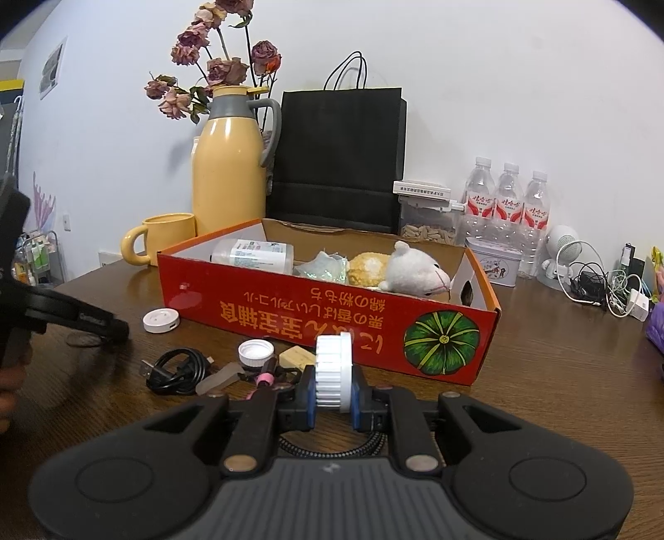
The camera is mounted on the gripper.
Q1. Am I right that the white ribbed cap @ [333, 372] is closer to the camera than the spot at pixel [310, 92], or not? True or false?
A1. true

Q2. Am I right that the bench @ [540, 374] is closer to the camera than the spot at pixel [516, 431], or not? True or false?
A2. false

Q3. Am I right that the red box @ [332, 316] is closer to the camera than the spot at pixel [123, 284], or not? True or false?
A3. true

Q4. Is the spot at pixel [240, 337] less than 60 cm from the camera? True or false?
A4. true

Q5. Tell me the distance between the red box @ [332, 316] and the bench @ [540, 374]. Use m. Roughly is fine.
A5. ~0.21 m

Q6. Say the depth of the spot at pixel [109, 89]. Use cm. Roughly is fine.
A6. Estimated at 77 cm.

